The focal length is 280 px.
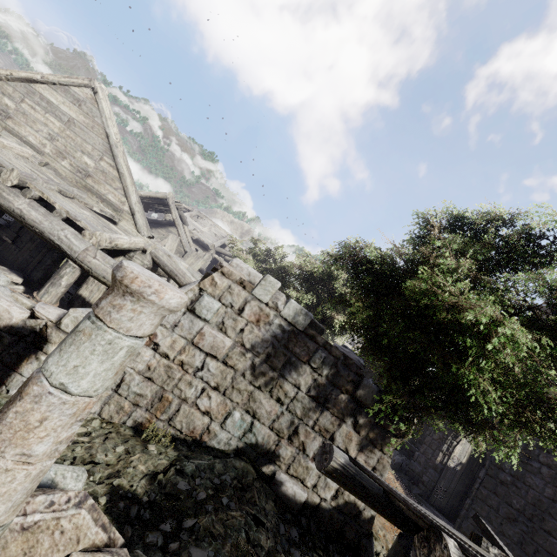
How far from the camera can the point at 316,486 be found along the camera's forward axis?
4887mm

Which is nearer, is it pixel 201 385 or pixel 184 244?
pixel 201 385

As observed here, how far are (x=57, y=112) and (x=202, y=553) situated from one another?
11.8 meters

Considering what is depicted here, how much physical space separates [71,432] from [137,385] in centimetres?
257

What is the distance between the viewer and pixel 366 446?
16.7ft

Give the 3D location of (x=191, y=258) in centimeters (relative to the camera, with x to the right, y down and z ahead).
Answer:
(-456, -102, 1453)

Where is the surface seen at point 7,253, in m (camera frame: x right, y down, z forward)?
(-7.85, -0.72, 8.06)

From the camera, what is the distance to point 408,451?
47.7 ft

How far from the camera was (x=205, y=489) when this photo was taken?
12.0ft

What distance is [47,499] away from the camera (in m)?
2.22

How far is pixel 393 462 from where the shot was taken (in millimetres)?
12930

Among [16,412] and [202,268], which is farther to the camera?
[202,268]

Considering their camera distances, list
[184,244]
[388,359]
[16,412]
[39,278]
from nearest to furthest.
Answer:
1. [16,412]
2. [388,359]
3. [39,278]
4. [184,244]

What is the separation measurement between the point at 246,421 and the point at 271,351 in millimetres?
1237

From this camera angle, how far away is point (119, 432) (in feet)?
13.7

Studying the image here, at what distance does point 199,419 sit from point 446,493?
12.5 metres

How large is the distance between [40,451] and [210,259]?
27.6m

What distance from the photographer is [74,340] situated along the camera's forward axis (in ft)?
6.63

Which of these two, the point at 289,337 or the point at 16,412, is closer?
the point at 16,412

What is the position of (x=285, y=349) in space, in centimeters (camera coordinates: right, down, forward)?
(13, 127, 498)

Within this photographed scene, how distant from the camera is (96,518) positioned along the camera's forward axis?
93.1 inches

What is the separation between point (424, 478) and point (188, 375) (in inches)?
491

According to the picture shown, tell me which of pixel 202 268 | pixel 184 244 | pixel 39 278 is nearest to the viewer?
pixel 39 278
